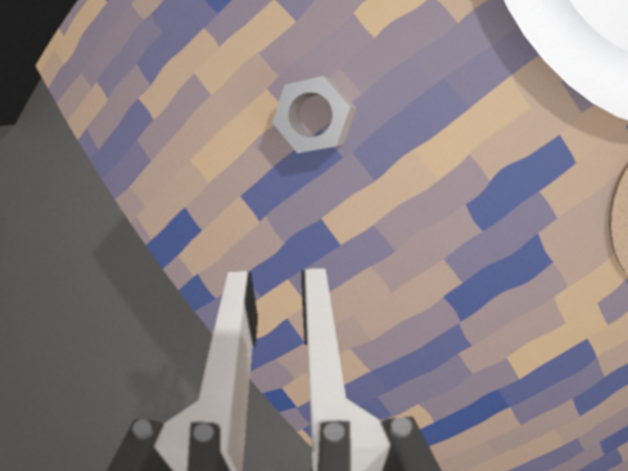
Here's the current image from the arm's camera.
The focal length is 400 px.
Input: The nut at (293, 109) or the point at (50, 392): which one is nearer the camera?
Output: the nut at (293, 109)
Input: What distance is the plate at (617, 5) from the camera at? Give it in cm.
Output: 15.9 centimeters
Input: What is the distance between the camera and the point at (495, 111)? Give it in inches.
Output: 8.0 inches
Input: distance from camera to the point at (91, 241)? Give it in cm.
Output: 111.2 centimeters
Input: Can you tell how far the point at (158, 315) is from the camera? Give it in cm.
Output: 110.8 centimeters
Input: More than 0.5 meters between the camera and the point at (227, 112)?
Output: no
